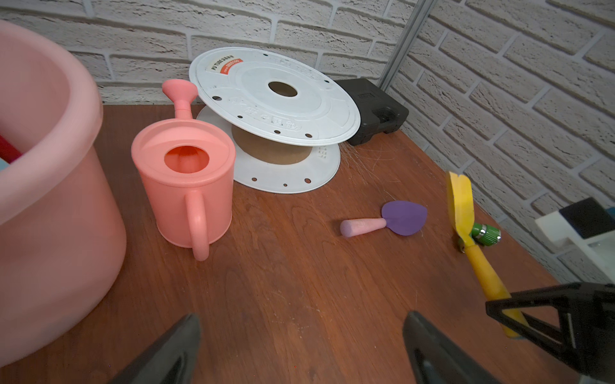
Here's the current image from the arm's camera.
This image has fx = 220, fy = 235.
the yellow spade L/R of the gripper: right
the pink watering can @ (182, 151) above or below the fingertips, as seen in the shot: above
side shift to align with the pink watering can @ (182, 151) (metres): 0.12 to the left
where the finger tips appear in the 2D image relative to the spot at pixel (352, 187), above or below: below
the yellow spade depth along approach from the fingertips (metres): 0.25
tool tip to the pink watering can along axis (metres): 0.16
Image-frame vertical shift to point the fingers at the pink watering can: up
